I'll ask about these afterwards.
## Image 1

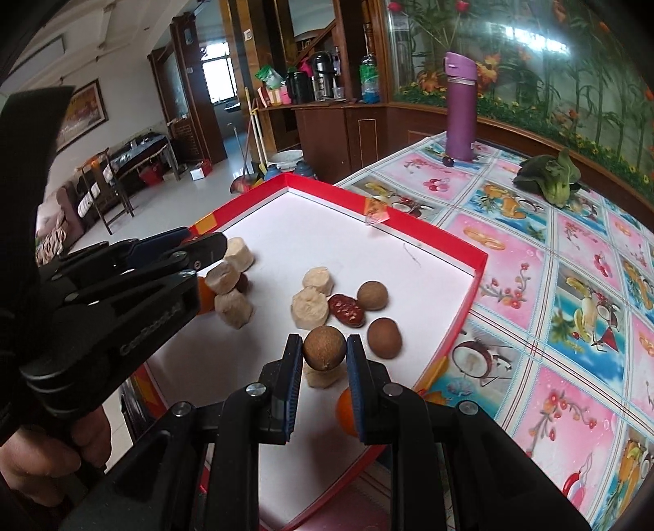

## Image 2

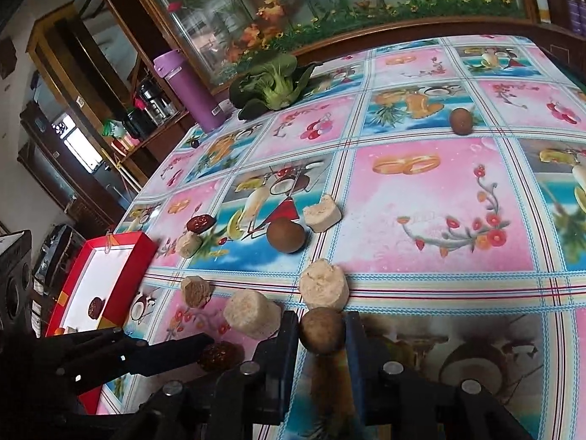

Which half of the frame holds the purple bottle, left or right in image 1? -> right
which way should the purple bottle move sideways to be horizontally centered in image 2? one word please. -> right
